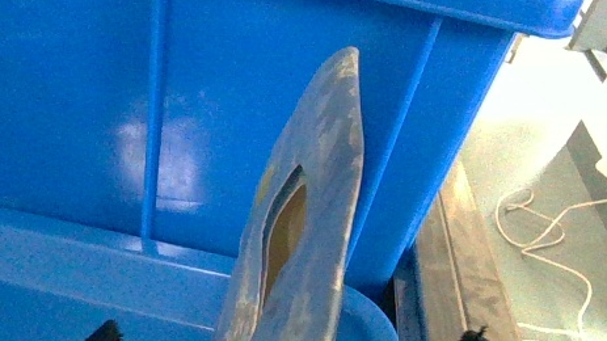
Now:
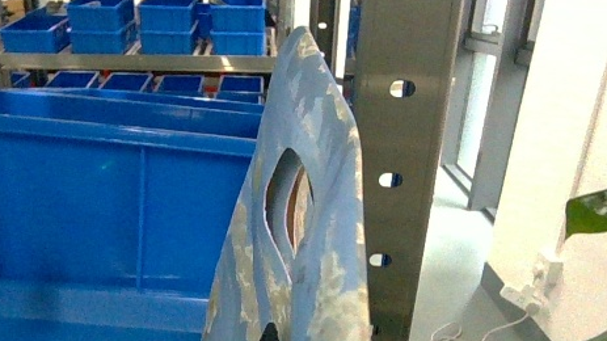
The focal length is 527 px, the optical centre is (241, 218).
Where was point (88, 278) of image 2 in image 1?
[56, 208]
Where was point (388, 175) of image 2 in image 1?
out of view
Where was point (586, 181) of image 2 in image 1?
out of view
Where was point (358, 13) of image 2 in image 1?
out of view
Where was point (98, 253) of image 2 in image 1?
[72, 170]
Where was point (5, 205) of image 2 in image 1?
out of view
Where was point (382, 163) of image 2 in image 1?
out of view
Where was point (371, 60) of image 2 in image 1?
out of view
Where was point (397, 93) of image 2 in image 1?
out of view
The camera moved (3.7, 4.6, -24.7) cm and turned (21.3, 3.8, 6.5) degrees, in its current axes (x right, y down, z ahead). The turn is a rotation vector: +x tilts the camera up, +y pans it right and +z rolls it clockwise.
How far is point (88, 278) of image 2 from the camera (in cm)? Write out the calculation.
Match in image 1: (56, 208)
Lens distortion: small
Without the rotation = (56, 208) rotated by (-21.3, -3.8, -6.5) degrees = (12, 441)
Shift in y = 441 - 278 = 163 px
Pixels from centre = 441 - 218 = 223 px
Depth = (focal length * move down - pixels from centre * move ahead) / shift = (527 * 4.6 - 223 * (-24.7)) / 163 = (2424.2 - (-5508.1)) / 163 = 7932.3 / 163 = 48.7 cm
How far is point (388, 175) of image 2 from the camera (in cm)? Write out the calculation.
Match in image 1: out of view, so can't triangulate
Estimated depth: about 28.8 cm
